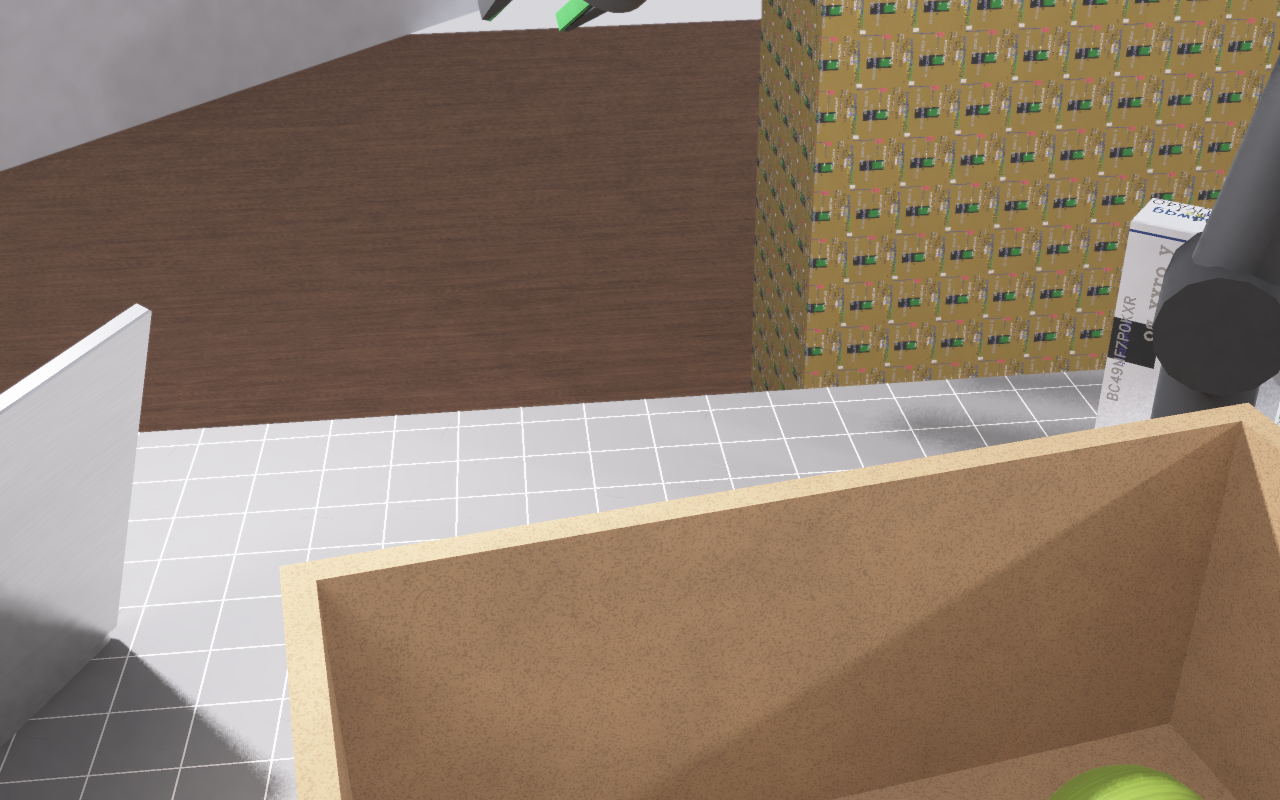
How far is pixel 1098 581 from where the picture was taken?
588mm

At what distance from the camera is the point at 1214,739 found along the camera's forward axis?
0.615 metres

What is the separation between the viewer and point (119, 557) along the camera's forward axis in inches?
26.85

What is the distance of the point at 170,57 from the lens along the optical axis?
13.146ft

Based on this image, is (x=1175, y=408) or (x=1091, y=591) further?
(x=1175, y=408)

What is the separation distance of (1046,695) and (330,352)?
227.4cm

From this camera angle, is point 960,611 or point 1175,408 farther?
point 1175,408

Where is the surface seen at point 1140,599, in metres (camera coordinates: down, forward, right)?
(0.088, 0.601, 0.220)

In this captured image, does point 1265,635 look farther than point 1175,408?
No

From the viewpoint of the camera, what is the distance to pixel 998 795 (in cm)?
61.0

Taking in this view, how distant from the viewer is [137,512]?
32.30 inches

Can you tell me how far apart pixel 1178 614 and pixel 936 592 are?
5.06 inches

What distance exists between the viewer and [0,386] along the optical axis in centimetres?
263.1

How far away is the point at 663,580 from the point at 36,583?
29.3cm

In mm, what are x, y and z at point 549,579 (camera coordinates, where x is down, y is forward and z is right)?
(67, 508, -34)

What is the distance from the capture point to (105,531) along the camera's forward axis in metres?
0.654

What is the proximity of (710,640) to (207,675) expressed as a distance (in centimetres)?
29.2

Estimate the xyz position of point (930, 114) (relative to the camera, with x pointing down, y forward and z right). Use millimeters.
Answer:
(-393, 1884, 400)

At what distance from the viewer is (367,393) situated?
8.481 feet

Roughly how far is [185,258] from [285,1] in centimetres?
148.7

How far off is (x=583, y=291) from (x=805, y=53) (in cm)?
112.6
